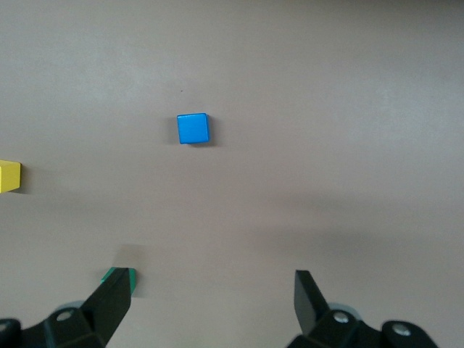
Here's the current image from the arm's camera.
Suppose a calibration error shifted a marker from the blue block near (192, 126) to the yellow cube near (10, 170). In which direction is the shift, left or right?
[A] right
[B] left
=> B
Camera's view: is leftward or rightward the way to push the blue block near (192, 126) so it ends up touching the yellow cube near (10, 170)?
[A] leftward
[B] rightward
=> A
